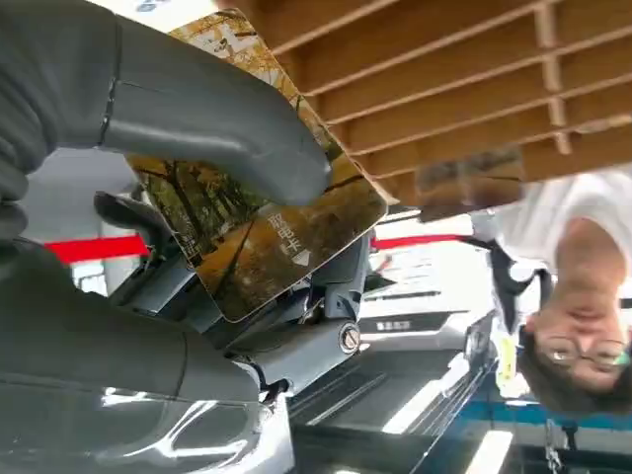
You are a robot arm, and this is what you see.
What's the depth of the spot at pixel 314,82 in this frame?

~211 mm

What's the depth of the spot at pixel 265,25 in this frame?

~192 mm

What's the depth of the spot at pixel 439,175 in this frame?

~244 mm

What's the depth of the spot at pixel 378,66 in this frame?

~196 mm

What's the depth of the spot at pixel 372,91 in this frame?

~217 mm

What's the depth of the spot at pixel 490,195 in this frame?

~224 mm

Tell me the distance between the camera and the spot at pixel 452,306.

~7169 mm

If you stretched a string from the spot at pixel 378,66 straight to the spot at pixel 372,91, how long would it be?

~22 mm

